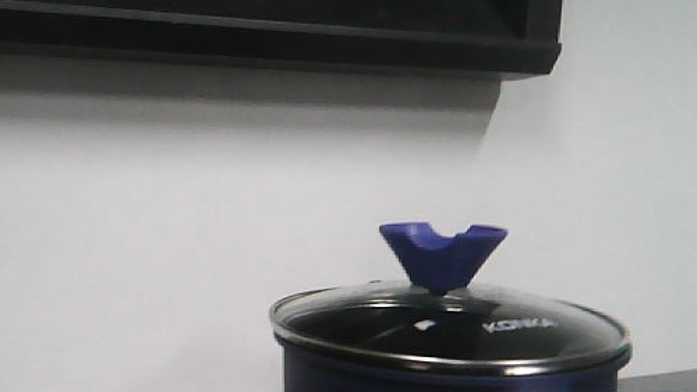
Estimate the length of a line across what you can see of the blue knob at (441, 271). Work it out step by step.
Real size ~ 2.9 cm
Endpoints: (440, 295), (443, 235)
Apparent size = sqrt((443 - 440)**2 + (295 - 235)**2) = 60 px
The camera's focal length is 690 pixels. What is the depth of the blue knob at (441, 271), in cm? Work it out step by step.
Distance = focal length * real size / apparent size = 690 * 2.9 / 60 = 33.4 cm
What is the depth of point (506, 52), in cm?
55.3
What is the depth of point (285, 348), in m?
0.316
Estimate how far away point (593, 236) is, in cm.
69.3
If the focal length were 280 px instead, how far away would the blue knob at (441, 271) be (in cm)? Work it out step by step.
Distance = focal length * real size / apparent size = 280 * 2.9 / 60 = 13.5 cm
